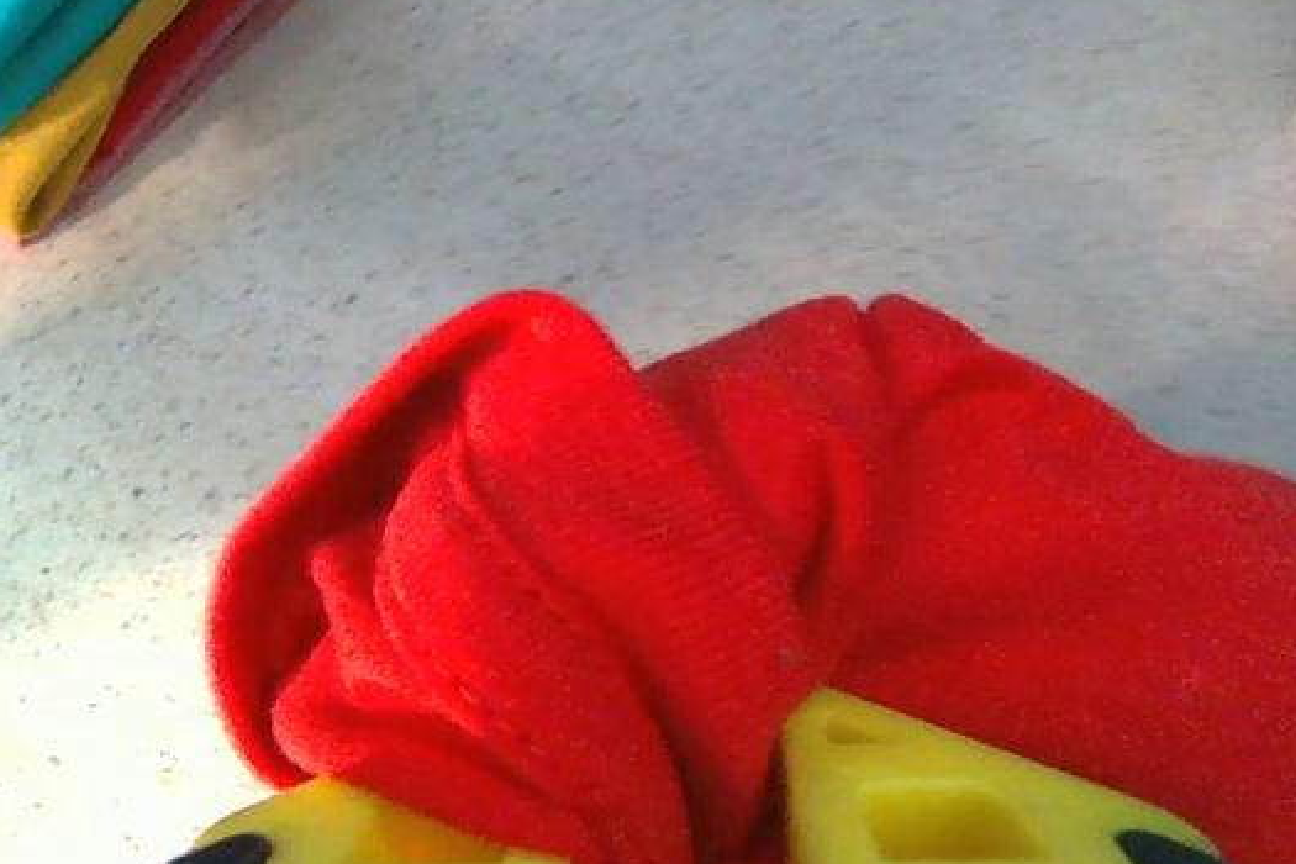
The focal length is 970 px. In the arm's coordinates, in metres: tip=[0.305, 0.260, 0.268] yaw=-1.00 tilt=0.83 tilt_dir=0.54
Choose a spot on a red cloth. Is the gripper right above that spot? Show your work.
Red cloth: pixel (539, 598)
Going straight down, the gripper lands at: (686, 731)
Offset right in the picture: about -0.013 m
Offset up in the picture: about 0.009 m
Picture right, in the arm's axes = (cos(yaw), sin(yaw)) = (cos(-1.00), sin(-1.00)) = (0.540, -0.841)
Picture up, in the arm's axes = (-sin(yaw), cos(yaw)) = (0.841, 0.540)
Move = offset right * picture right + offset up * picture up = -0.013 * (0.540, -0.841) + 0.009 * (0.841, 0.540) = (0.001, 0.016) m
Goal = tip + move = (0.305, 0.260) + (0.001, 0.016) = (0.306, 0.276) m
Length of the move = sqrt(0.001^2 + 0.016^2) = 0.016 m
Lined up (within 0.02 m)? 0.016 < 0.02, so yes
